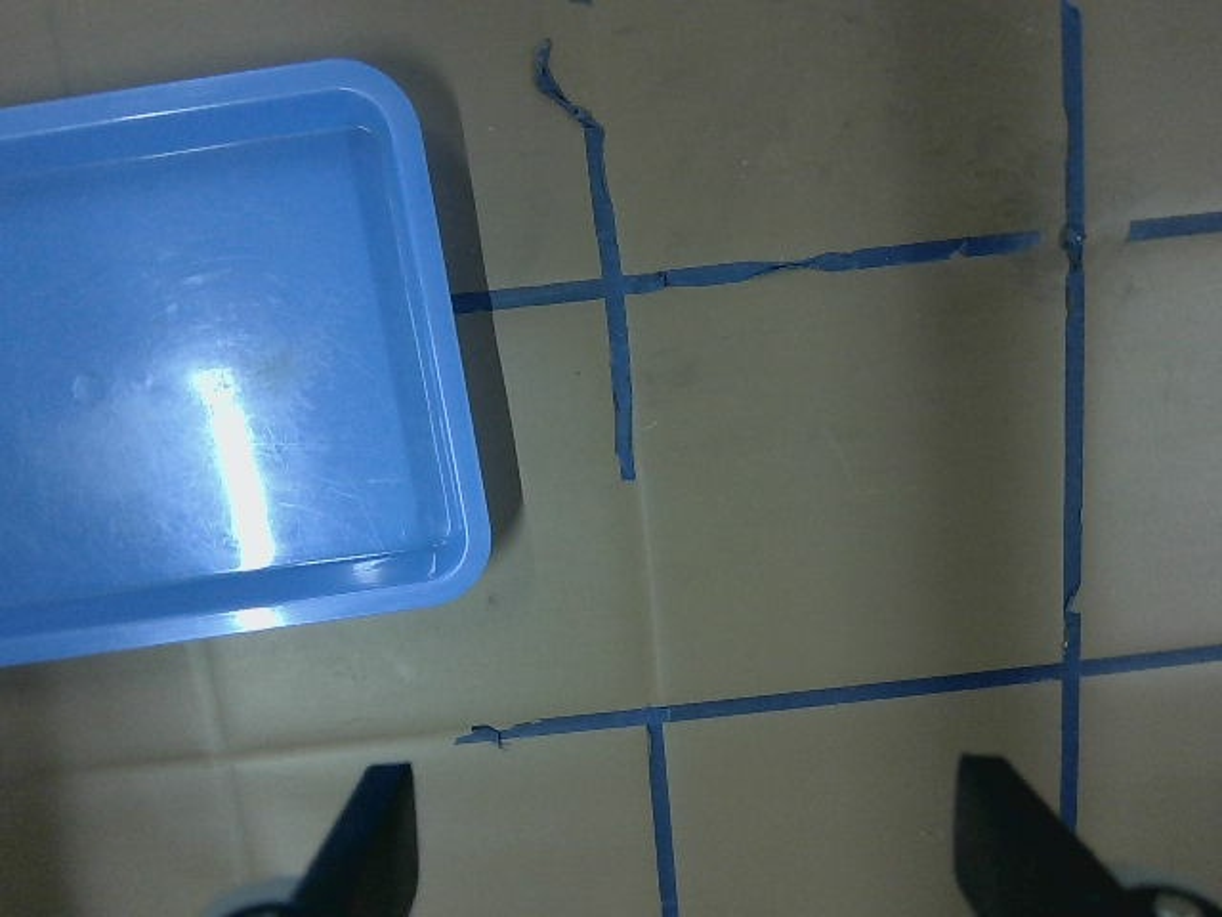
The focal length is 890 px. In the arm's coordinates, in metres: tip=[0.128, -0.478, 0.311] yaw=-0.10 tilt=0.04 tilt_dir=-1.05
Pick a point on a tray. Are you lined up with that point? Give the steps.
Tray: pixel (239, 444)
Going straight down, the gripper lands at: (625, 482)
Error right in the picture ≈ -0.203 m
Error up in the picture ≈ 0.026 m
Picture right, in the arm's axes = (cos(yaw), sin(yaw)) = (cos(-0.10), sin(-0.10)) = (0.995, -0.100)
Picture up, in the arm's axes = (-sin(yaw), cos(yaw)) = (0.100, 0.995)
Move = error right · picture right + error up · picture up = -0.203 · (0.995, -0.100) + 0.026 · (0.100, 0.995) = (-0.199, 0.046) m
New position = tip + move = (0.128, -0.478) + (-0.199, 0.046) = (-0.071, -0.432) m
Length of the move = √((-0.199)² + 0.046²) = 0.204 m
Lined up (within 0.02 m)? 0.204 ≥ 0.02, so no
